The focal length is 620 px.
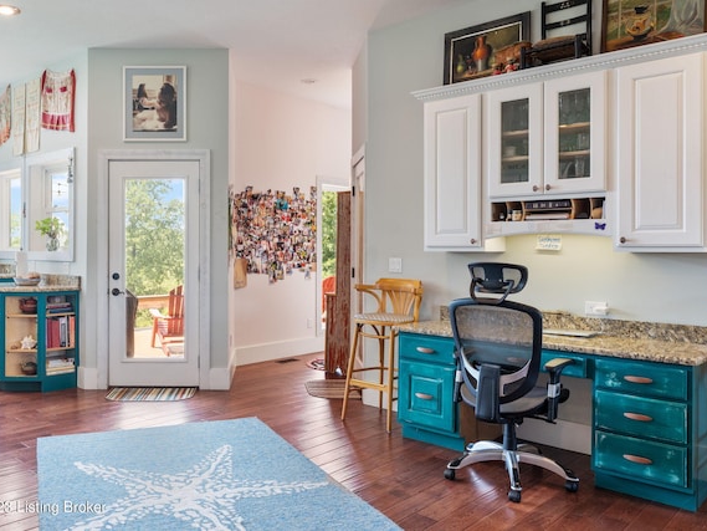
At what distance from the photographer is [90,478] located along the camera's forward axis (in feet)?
10.4

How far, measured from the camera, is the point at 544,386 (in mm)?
3457

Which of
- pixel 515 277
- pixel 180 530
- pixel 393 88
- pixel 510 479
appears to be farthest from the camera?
pixel 393 88

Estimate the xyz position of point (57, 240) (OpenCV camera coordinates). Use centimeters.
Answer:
(-274, -23, 577)

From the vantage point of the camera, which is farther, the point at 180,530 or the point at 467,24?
the point at 467,24

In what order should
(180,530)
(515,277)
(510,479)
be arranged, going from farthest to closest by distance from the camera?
(515,277) → (510,479) → (180,530)

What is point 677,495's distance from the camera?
287cm

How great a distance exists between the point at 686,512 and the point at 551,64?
2.41m

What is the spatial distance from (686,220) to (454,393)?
4.97 feet

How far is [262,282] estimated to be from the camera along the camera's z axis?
653 centimetres

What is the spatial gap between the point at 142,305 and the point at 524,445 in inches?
134

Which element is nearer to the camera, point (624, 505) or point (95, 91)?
point (624, 505)

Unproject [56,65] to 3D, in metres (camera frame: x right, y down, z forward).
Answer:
(-2.71, -1.83, 5.68)

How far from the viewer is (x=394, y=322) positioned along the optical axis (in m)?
4.09

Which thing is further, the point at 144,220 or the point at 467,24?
the point at 144,220

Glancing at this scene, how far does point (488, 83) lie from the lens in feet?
12.1

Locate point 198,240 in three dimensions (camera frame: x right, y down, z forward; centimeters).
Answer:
(-133, -21, 529)

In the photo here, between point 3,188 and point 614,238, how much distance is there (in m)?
6.39

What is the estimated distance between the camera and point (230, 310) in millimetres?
5559

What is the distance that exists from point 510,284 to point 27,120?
524cm

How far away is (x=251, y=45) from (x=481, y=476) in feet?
12.5

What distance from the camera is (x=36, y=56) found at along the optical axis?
5518 millimetres

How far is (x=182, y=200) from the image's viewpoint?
5.31m
